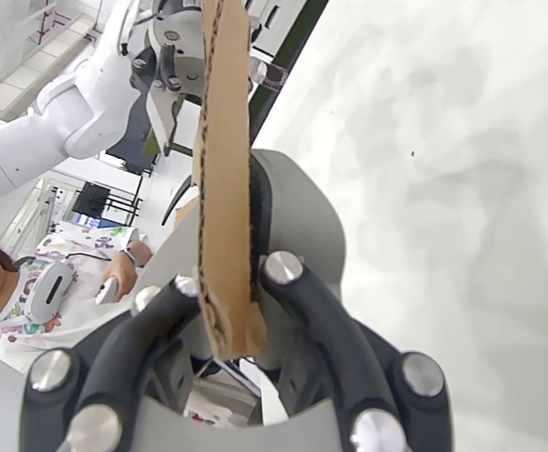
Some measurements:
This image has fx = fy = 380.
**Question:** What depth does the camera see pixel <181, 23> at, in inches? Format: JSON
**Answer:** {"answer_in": 10.5}

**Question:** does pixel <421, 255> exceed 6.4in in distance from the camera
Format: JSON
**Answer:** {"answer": true}

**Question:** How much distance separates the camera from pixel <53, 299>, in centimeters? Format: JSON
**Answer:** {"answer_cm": 91.1}

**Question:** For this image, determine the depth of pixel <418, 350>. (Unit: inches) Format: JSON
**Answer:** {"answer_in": 10.5}

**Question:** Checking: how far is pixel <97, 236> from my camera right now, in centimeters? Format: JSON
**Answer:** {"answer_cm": 106.0}

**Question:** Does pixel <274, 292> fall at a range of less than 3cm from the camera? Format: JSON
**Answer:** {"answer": false}

